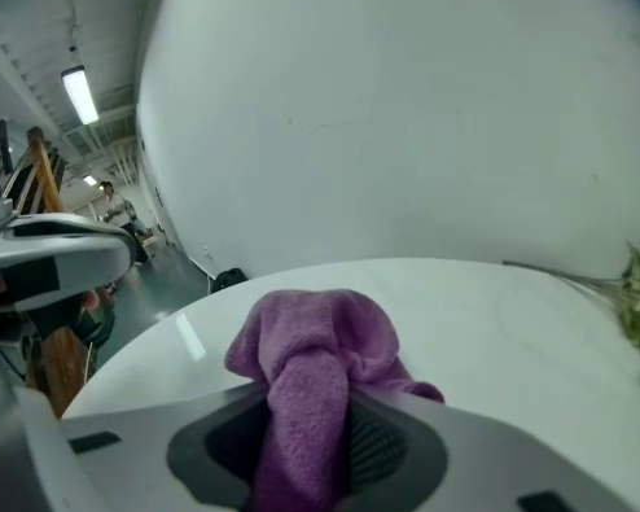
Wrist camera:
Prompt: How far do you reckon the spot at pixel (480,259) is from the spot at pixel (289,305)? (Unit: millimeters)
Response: 291 mm

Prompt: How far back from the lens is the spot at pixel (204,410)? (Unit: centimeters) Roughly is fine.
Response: 5 cm

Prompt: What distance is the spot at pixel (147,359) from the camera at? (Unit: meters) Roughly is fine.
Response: 0.14 m

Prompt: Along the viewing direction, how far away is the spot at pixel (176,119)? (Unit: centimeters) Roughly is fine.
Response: 85 cm

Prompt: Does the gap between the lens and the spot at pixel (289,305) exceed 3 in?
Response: Yep

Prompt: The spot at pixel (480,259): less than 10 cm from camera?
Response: Nope

